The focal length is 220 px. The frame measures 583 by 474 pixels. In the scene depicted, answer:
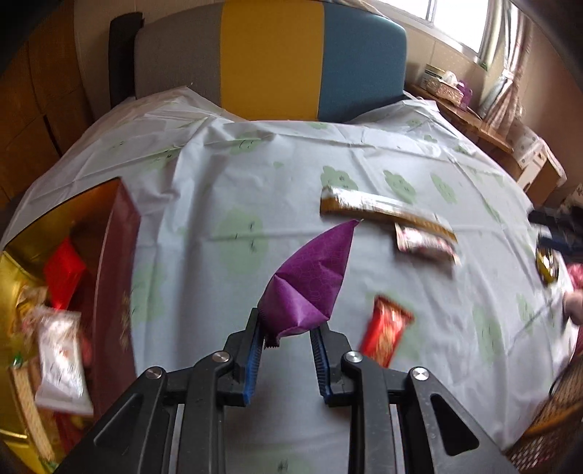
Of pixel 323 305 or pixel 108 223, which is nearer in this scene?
pixel 323 305

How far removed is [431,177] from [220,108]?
2.355 feet

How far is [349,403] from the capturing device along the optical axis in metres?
0.067

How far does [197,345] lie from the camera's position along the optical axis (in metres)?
0.141

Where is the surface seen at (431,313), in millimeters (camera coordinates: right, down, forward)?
(131, 53, 167)

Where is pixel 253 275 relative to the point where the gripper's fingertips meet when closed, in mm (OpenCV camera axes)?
(-26, -18, 44)

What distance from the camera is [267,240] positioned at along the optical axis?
0.194 metres

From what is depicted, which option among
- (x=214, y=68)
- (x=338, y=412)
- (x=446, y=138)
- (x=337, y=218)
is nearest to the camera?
(x=338, y=412)

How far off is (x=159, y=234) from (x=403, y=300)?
0.232m

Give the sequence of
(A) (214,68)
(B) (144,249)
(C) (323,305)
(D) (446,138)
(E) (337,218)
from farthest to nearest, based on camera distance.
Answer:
(A) (214,68) > (D) (446,138) > (E) (337,218) > (B) (144,249) > (C) (323,305)

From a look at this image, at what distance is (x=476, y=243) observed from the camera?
224 millimetres

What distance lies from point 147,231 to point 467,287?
342mm

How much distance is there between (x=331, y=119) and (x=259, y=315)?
900 millimetres

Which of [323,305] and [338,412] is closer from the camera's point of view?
[323,305]

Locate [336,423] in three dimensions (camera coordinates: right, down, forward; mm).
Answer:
(33, 113, 116)

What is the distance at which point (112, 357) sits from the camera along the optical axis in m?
0.093

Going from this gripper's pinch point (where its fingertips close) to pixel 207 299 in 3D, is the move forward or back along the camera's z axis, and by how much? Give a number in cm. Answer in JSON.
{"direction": "forward", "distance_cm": 3.0}

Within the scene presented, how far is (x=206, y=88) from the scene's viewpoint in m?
0.634

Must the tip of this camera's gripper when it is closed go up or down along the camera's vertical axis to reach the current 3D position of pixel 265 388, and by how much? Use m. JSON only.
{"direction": "down", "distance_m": 0.054}

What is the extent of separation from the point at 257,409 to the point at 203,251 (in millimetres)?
131

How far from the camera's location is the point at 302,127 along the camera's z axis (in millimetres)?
323

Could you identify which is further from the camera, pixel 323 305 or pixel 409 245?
pixel 409 245

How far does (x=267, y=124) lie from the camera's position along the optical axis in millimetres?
317

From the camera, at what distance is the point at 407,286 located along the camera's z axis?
7.15 inches

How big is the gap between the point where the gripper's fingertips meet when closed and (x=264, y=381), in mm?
51

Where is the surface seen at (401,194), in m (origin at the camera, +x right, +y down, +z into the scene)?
(0.148, -0.077, 0.254)

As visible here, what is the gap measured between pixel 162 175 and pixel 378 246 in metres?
0.262
